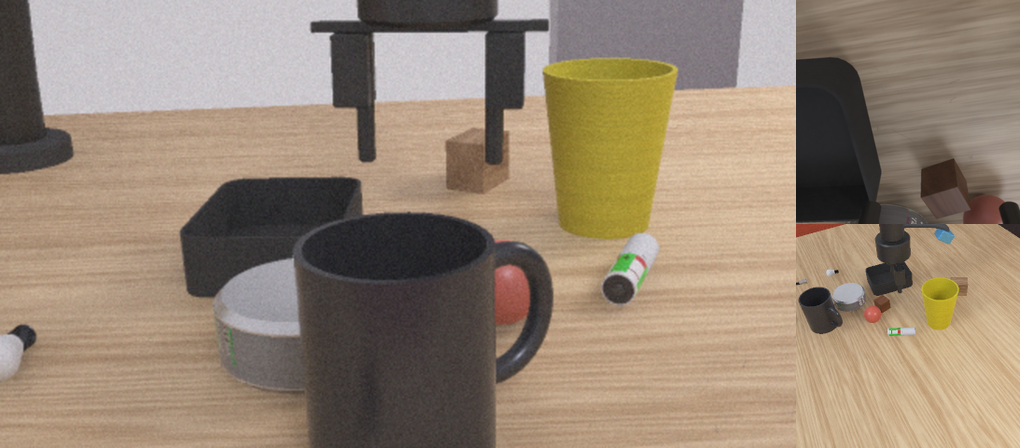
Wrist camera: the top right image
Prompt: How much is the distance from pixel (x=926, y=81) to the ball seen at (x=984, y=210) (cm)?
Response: 11.2

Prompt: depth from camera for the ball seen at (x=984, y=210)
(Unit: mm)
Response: 197

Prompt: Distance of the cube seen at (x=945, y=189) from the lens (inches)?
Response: 7.2

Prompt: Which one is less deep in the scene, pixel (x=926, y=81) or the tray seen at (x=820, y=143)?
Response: pixel (x=926, y=81)

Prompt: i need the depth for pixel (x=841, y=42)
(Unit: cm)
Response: 15.6

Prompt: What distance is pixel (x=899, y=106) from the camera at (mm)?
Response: 179

